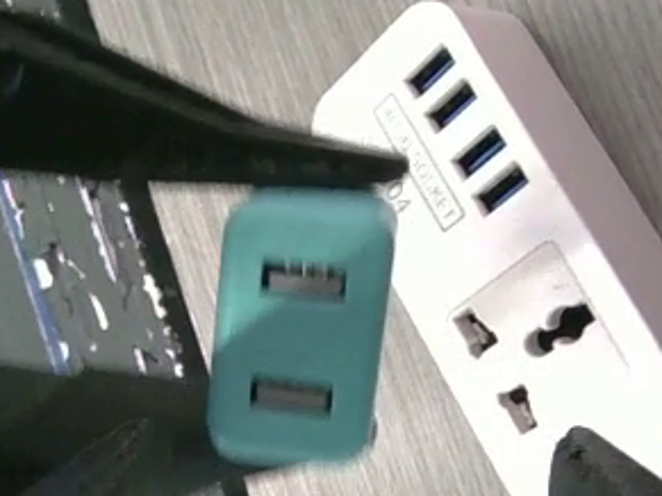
Which is nearer the left edge of the frame, the small teal plug at [308, 237] or the power strip at [563, 321]? The small teal plug
If the small teal plug at [308, 237] and the power strip at [563, 321] exchange spots in this image, where does the small teal plug at [308, 237] sit relative to the power strip at [563, 321], left or right? Right
Reading the picture as a north-up map, is the power strip at [563, 321] further north than the small teal plug at [308, 237]? No
